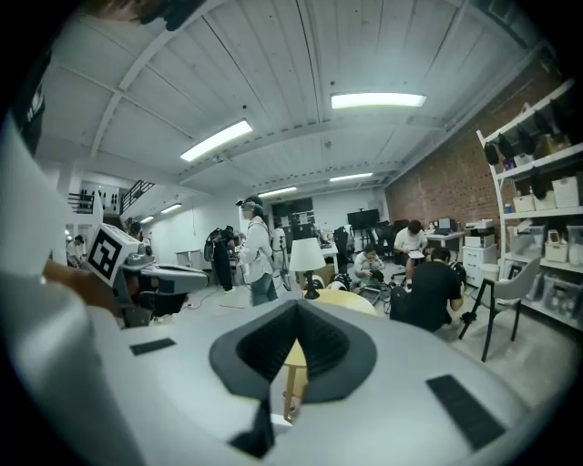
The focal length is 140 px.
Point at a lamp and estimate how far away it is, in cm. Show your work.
Position in the image: (306, 259)
Edges: (290, 265), (317, 269)
Apparent size = √((317 − 290)² + (269 − 265)²) = 27 px
Physical size ≈ 15.6 cm
Depth = focal length × physical size / apparent size = 140 × 15.6 / 27 = 80.9 cm
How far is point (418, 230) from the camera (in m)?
1.812
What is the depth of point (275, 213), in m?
5.645
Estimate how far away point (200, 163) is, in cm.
253.0
